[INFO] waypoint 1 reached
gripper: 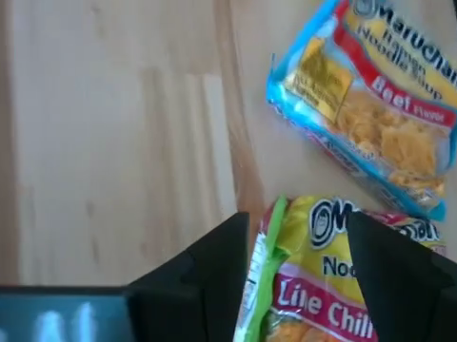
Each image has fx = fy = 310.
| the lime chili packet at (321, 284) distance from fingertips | 1.5 inches. |
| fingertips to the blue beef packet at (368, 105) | 1.6 inches right, 1.3 inches up and 2.8 inches forward. |
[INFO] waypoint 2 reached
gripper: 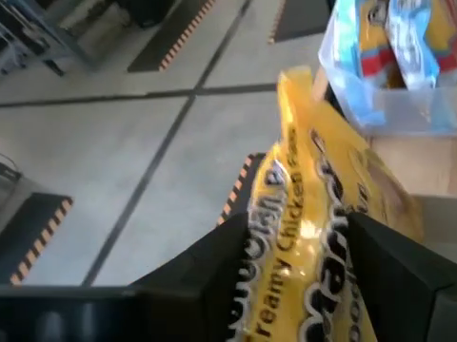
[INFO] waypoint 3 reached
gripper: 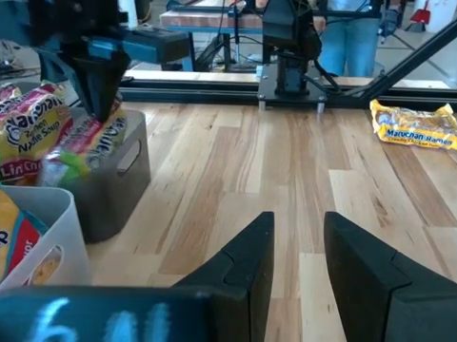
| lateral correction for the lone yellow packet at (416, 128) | Right. |
